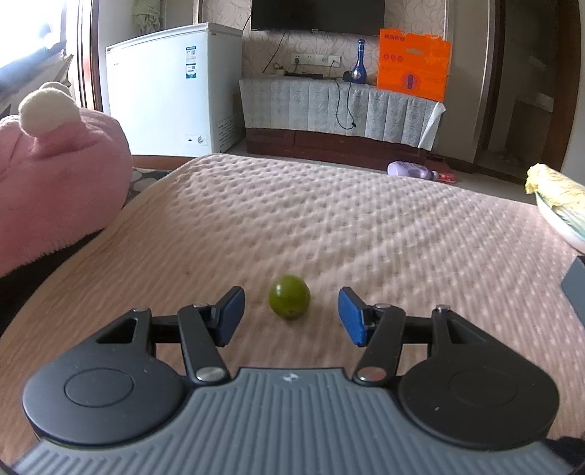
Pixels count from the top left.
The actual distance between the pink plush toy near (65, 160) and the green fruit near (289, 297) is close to twenty-one centimetres.
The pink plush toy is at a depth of seventeen centimetres.
